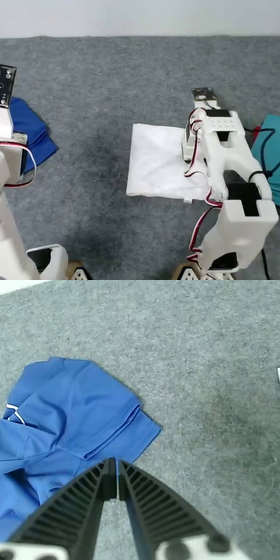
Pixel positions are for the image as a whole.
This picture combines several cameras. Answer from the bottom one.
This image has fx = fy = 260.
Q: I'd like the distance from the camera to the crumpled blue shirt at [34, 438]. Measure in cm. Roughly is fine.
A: Approx. 33 cm.
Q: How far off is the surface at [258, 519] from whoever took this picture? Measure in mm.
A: Approx. 287 mm.
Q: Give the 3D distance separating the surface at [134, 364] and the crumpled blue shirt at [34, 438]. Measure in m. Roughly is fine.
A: Approx. 0.17 m.
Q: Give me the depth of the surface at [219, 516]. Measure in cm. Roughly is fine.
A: Approx. 29 cm.
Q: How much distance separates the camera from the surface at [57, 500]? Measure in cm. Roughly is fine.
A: Approx. 10 cm.
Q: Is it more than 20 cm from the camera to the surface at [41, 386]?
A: Yes.
